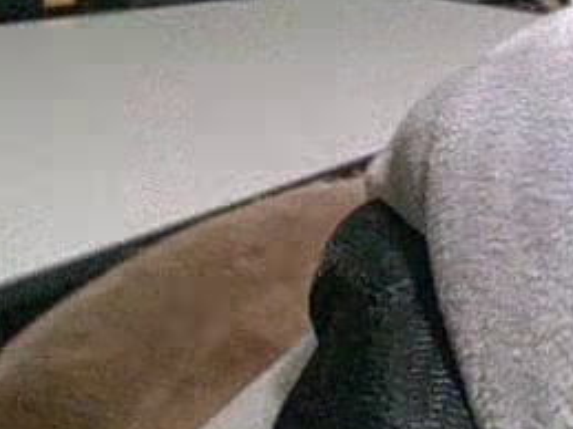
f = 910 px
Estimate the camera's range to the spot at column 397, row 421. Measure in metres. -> The depth is 0.062 m.
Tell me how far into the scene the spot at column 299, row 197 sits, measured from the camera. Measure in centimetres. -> Around 59.5 cm.
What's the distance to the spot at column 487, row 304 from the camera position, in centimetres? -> Roughly 6.2 cm.
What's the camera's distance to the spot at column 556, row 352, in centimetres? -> I'd estimate 6.1 cm.
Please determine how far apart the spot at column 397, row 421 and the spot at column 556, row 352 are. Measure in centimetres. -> My estimate is 1.2 cm.
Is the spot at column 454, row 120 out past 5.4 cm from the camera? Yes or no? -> Yes
